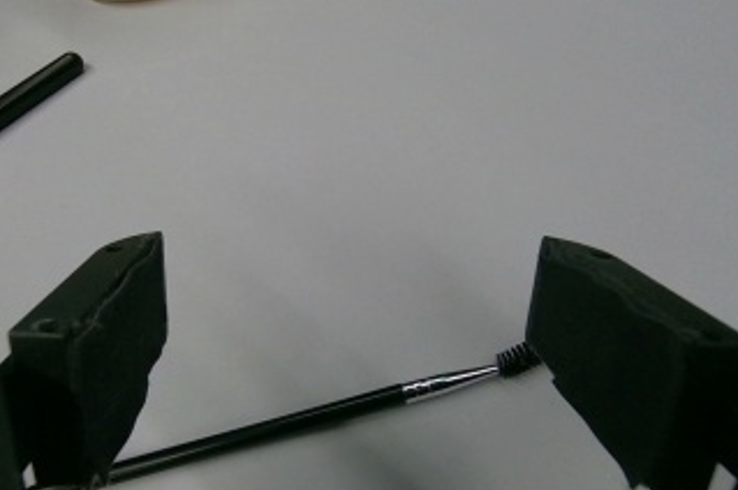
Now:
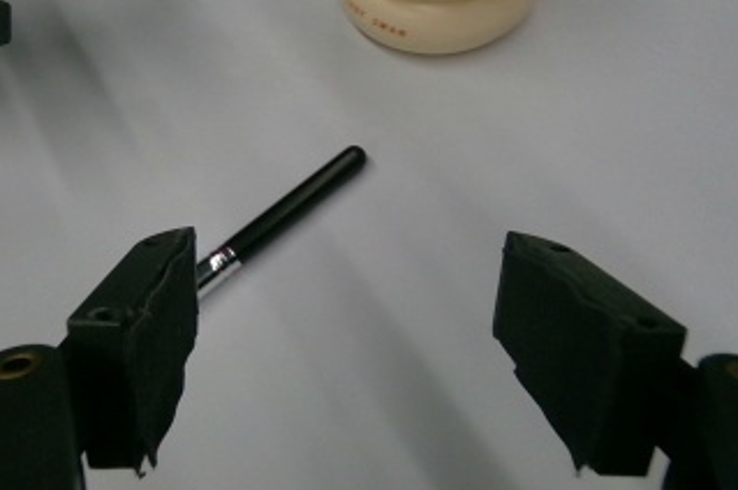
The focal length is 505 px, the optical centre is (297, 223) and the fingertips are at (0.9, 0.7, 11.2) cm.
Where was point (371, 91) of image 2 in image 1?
[93, 29]
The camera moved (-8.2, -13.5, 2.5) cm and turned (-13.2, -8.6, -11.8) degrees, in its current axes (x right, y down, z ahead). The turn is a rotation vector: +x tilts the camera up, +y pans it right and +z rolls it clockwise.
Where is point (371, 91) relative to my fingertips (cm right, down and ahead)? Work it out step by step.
In image 1: (93, 29)
Lens distortion: small
With the camera's turn undone = (93, 29) rotated by (13.2, 8.6, 11.8) degrees = (215, -142)
Parallax in y = -142 - 91 = -233 px
Pixels from centre = -142 - 223 = -365 px
Depth = (focal length * move down - pixels from centre * move ahead) / parallax = (505 * (-13.5) - (-365) * 2.5) / (-233) = (-6817.5 - (-912.5)) / (-233) = -5905 / (-233) = 25.3 cm
Right of the camera = (x - centre x) * depth / focal length = (371 - 297) * 25.3 / 505 = 3.7 cm
Down from the camera = (y - centre y) * depth / focal length = (91 - 223) * 25.3 / 505 = -6.6 cm
Offset = (right, down, depth) - fingertips = (3.7, -6.6, 25.3) - (0.9, 0.7, 11.2) = (2.8, -7.3, 14.1) cm
Between the fingers? no
